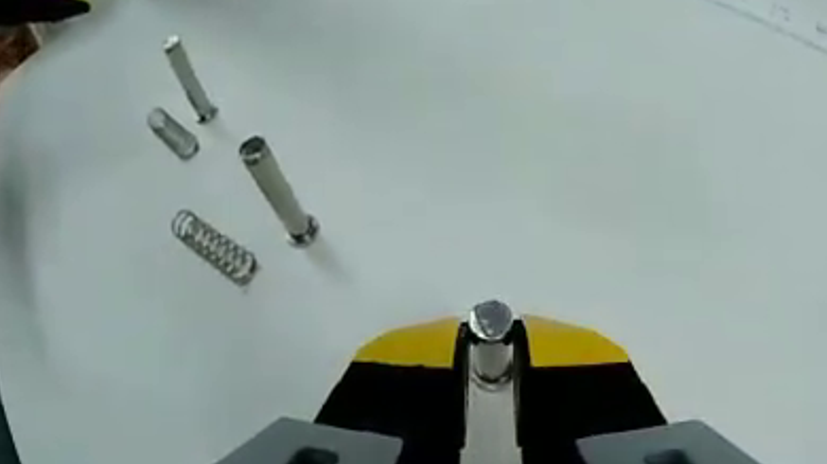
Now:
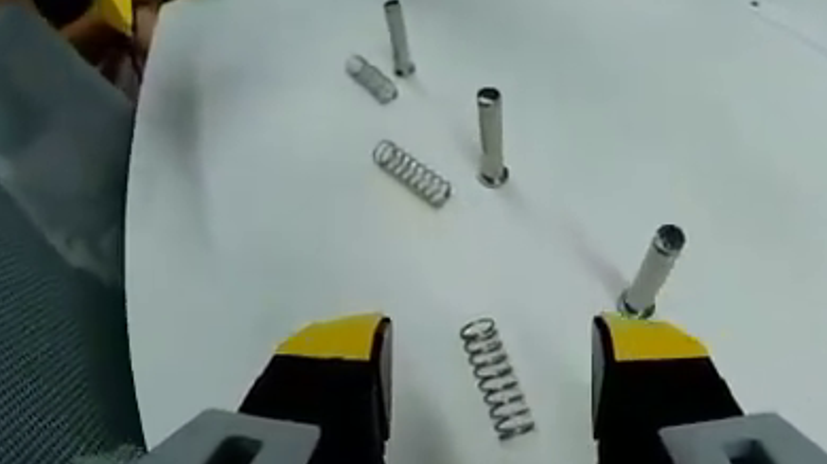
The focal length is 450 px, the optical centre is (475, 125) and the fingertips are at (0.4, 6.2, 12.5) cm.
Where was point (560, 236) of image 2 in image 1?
[386, 293]
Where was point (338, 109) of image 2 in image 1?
[144, 175]
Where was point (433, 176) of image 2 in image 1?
[235, 248]
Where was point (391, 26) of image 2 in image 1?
[178, 72]
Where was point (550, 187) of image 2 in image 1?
[368, 227]
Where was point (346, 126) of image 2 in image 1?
[152, 195]
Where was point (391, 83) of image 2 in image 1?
[190, 135]
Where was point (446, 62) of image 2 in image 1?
[250, 94]
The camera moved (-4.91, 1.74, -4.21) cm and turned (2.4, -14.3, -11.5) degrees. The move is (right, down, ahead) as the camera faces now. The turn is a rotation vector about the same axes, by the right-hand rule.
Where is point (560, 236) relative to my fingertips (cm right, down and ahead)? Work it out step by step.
Match in image 1: (386, 293)
Lens distortion: too large to triangulate
Depth by eye ≈ 21.4 cm
Right of the camera ≈ 4.2 cm
Down from the camera ≈ 5.4 cm
From the fingertips = (right, down, depth) − fingertips = (4.2, 5.4, 21.4) − (0.4, 6.2, 12.5) = (3.8, -0.8, 8.9) cm
Between the fingers? no
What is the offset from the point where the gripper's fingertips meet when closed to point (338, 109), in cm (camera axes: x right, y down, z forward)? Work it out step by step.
Match in image 1: (144, 175)
Lens distortion: too large to triangulate
Depth by eye ≈ 30.4 cm
Right of the camera ≈ -9.6 cm
Down from the camera ≈ -1.2 cm
From the fingertips = (right, down, depth) − fingertips = (-9.6, -1.2, 30.4) − (0.4, 6.2, 12.5) = (-10.0, -7.4, 17.9) cm
Between the fingers? no
